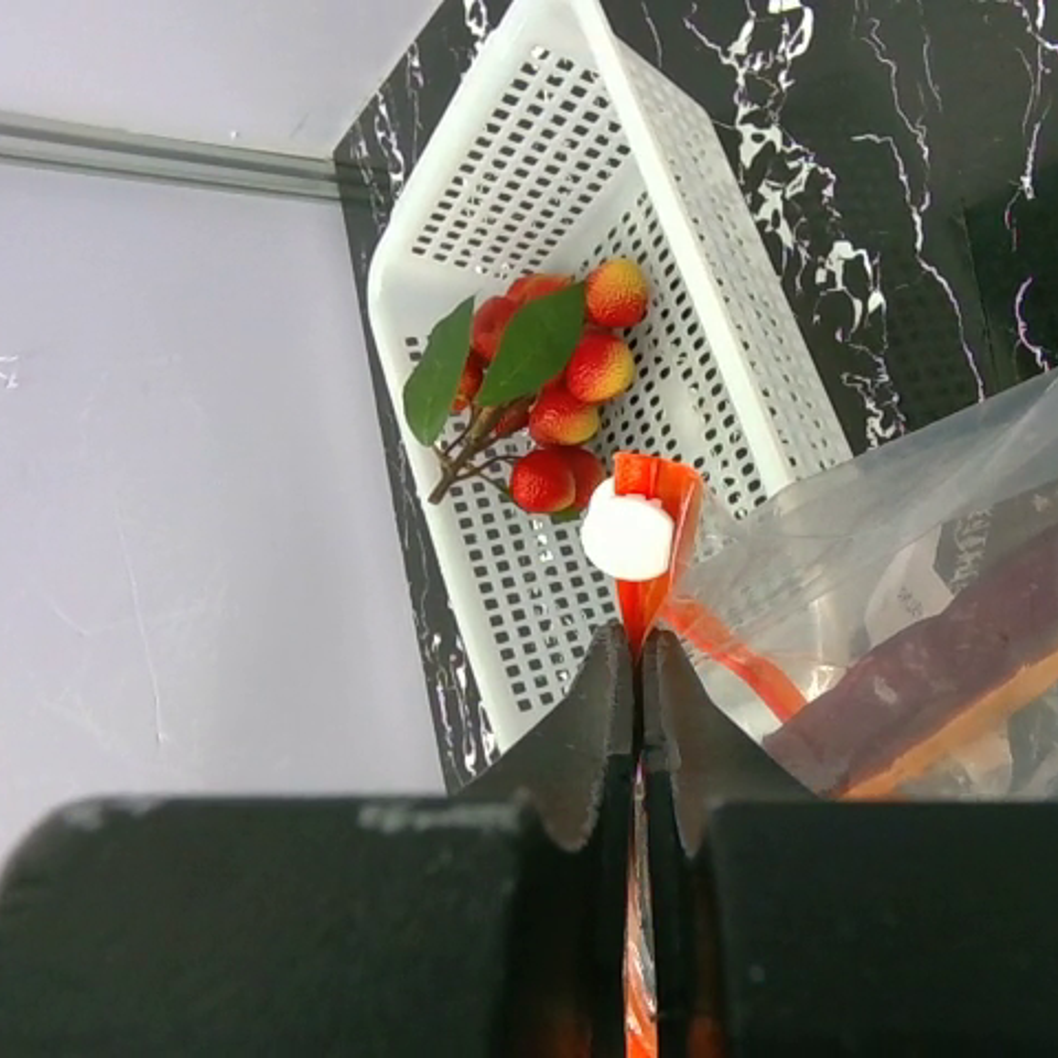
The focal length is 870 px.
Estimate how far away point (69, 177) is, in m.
0.71
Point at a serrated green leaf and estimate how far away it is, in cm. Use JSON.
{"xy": [428, 395], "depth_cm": 45.3}
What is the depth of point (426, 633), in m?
0.78
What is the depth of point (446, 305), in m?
0.56
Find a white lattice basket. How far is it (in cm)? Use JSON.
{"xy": [569, 159], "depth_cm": 47.5}
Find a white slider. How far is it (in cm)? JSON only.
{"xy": [629, 530], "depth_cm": 13.6}
